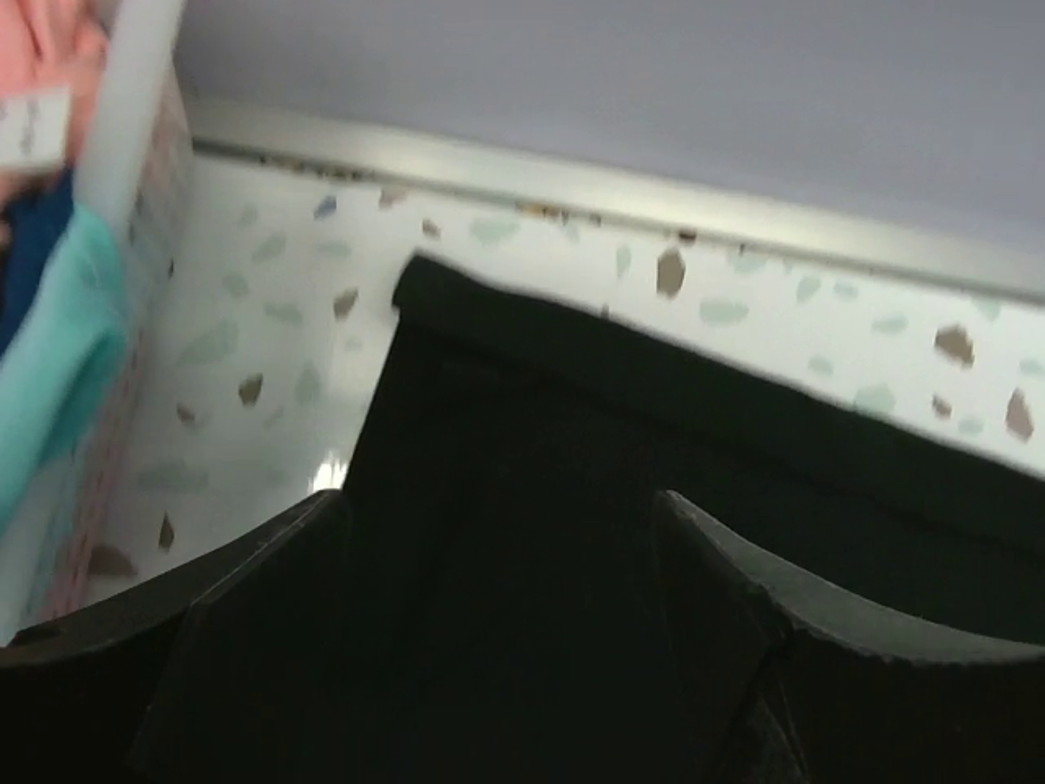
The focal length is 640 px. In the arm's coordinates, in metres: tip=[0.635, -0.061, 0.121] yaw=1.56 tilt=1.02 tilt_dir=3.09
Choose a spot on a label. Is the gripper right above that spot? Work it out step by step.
Label: pixel (35, 118)
Where the gripper would land: (488, 506)
Offset right in the image ≈ -0.102 m
Offset up in the image ≈ 0.082 m
Image right, in the arm's axes = (cos(yaw), sin(yaw)) = (cos(1.56), sin(1.56)) = (0.011, 1.000)
Image up, in the arm's axes = (-sin(yaw), cos(yaw)) = (-1.000, 0.011)
Move = offset right × image right + offset up × image up = -0.102 × (0.011, 1.000) + 0.082 × (-1.000, 0.011) = (-0.083, -0.101) m
New position = tip + move = (0.635, -0.061) + (-0.083, -0.101) = (0.552, -0.162) m
Length of the move = √((-0.083)² + (-0.101)²) = 0.131 m
Lined up (within 0.02 m)? 0.131 ≥ 0.02, so no
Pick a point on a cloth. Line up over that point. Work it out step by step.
Cloth: pixel (59, 368)
Where the gripper would land: (488, 506)
Offset right in the image ≈ -0.087 m
Offset up in the image ≈ 0.025 m
Image right, in the arm's axes = (cos(yaw), sin(yaw)) = (cos(1.56), sin(1.56)) = (0.011, 1.000)
Image up, in the arm's axes = (-sin(yaw), cos(yaw)) = (-1.000, 0.011)
Move = offset right × image right + offset up × image up = -0.087 × (0.011, 1.000) + 0.025 × (-1.000, 0.011) = (-0.026, -0.087) m
New position = tip + move = (0.635, -0.061) + (-0.026, -0.087) = (0.609, -0.148) m
Length of the move = √((-0.026)² + (-0.087)²) = 0.091 m
Lined up already (within 0.02 m)? 0.091 ≥ 0.02, so no
